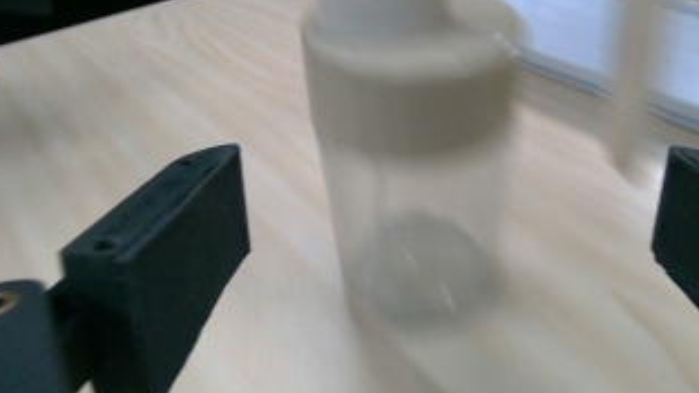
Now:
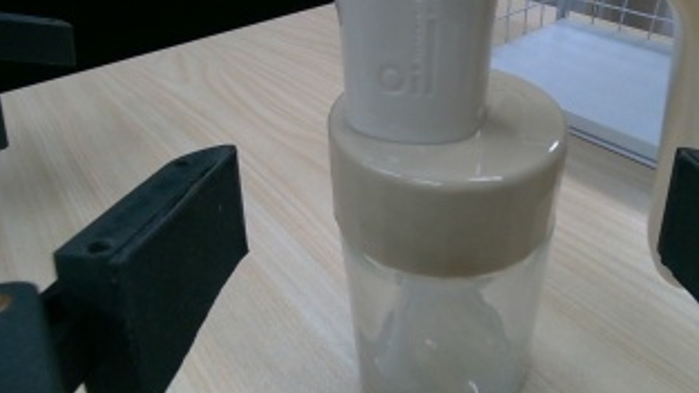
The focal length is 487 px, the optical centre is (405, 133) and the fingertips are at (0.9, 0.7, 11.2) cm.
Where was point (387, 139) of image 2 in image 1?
[354, 35]
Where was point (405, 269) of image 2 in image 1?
[376, 155]
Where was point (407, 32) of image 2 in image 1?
out of view
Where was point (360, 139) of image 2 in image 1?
[330, 38]
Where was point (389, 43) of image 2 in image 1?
out of view
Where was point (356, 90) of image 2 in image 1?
out of view
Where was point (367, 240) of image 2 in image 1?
[342, 131]
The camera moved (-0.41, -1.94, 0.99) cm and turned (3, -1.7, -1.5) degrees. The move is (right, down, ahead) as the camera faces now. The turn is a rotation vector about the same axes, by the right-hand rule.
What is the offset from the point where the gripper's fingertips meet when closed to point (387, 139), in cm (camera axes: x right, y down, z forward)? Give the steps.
Match in image 1: (354, 35)
Lens distortion: small
Without the rotation = (354, 35) rotated by (-3, 1.7, 1.5) degrees = (371, 60)
Disparity in y = 60 - 139 = -79 px
Pixels from centre = 60 - 133 = -73 px
Depth = (focal length * move down - pixels from centre * move ahead) / disparity = (487 * (-1.94) - (-73) * 0.99) / (-79) = (-944.78 - (-72.27)) / (-79) = -872.51 / (-79) = 11.0 cm
Right of the camera = (x - centre x) * depth / focal length = (387 - 405) * 11.0 / 487 = -0.4 cm
Down from the camera = (y - centre y) * depth / focal length = (139 - 133) * 11.0 / 487 = 0.1 cm
From the fingertips = (right, down, depth) - fingertips = (-0.4, 0.1, 11.0) - (0.9, 0.7, 11.2) = (-1.3, -0.6, -0.2) cm
Between the fingers? yes
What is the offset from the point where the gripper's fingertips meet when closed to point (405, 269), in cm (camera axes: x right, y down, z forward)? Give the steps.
Match in image 1: (376, 155)
Lens distortion: small
Without the rotation = (376, 155) rotated by (-3, 1.7, 1.5) degrees = (389, 180)
Disparity in y = 180 - 269 = -89 px
Pixels from centre = 180 - 133 = 47 px
Depth = (focal length * move down - pixels from centre * move ahead) / disparity = (487 * (-1.94) - 47 * 0.99) / (-89) = (-944.78 - 46.53) / (-89) = -991.31 / (-89) = 11.1 cm
Right of the camera = (x - centre x) * depth / focal length = (405 - 405) * 11.1 / 487 = 0.0 cm
Down from the camera = (y - centre y) * depth / focal length = (269 - 133) * 11.1 / 487 = 3.1 cm
From the fingertips = (right, down, depth) - fingertips = (0.0, 3.1, 11.1) - (0.9, 0.7, 11.2) = (-0.9, 2.4, -0.1) cm
Between the fingers? no
